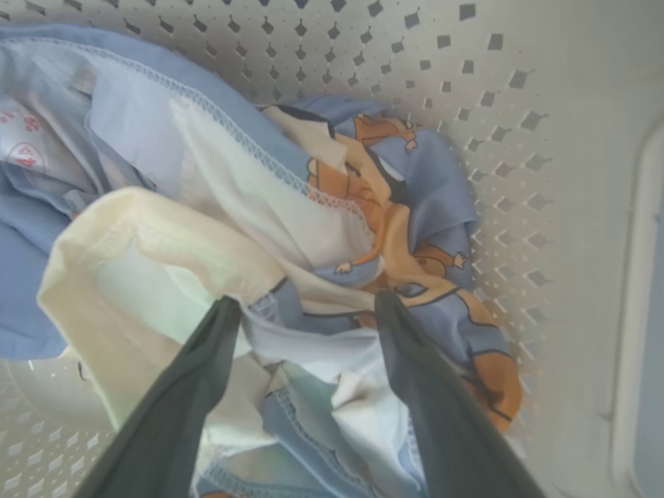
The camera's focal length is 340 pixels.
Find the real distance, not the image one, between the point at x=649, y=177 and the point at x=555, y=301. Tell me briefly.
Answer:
Best guess: 3.5 inches.
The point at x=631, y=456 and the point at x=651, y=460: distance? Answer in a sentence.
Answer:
That's roughly 0.7 inches.
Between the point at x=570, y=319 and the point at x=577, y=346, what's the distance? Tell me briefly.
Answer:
0.7 inches or so.
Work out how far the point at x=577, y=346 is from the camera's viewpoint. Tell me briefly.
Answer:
Around 8.1 inches.
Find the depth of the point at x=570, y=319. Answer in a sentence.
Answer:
That's 8.0 inches.
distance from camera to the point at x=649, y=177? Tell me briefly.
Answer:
Estimated at 7.7 inches.
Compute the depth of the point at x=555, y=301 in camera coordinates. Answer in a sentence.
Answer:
Its depth is about 7.8 inches.
